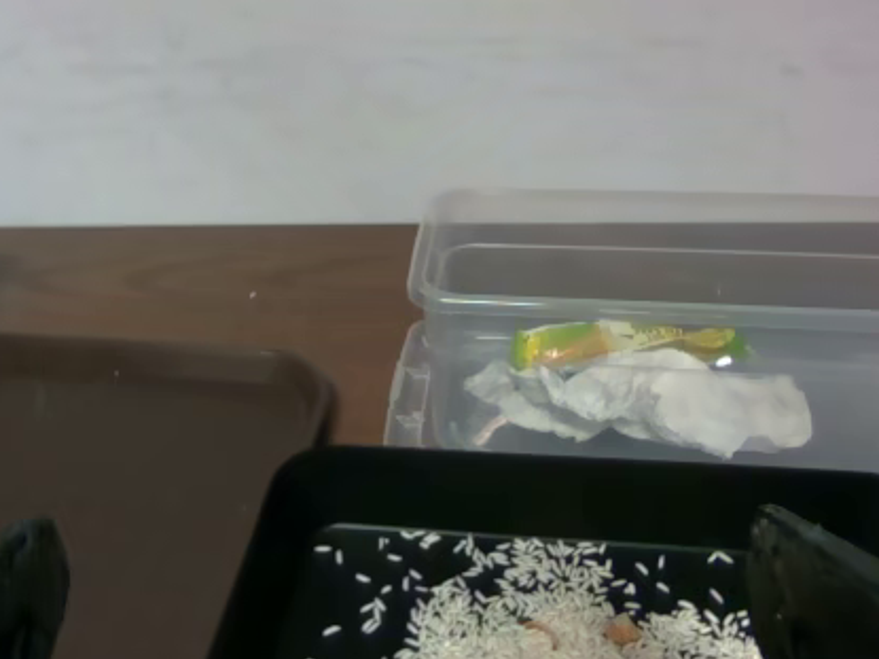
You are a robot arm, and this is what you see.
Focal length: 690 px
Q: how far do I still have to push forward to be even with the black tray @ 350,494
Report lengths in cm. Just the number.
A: 17.9
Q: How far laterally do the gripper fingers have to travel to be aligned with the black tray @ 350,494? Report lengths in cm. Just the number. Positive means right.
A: -1.9
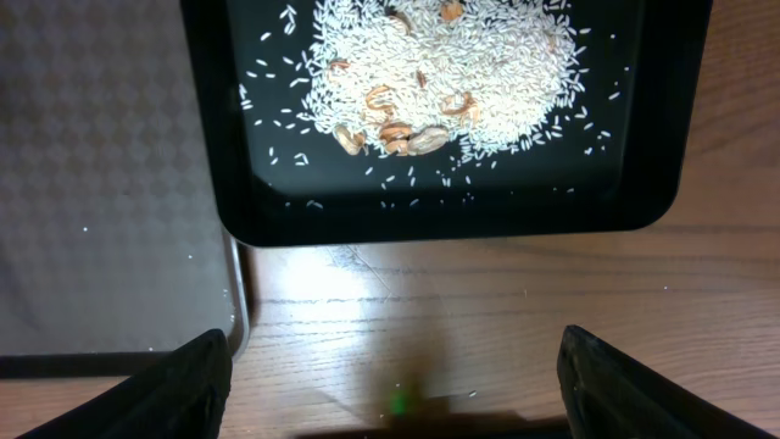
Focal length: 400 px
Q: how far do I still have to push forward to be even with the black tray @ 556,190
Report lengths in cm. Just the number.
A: 18.3
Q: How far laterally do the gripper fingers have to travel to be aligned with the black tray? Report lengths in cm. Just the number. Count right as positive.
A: 11.5
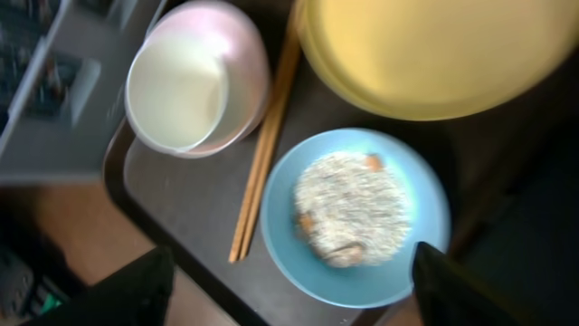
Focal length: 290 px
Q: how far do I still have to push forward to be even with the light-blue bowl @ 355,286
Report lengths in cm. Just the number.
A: 9.6
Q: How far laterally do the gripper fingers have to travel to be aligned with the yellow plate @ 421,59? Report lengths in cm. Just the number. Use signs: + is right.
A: 10.2
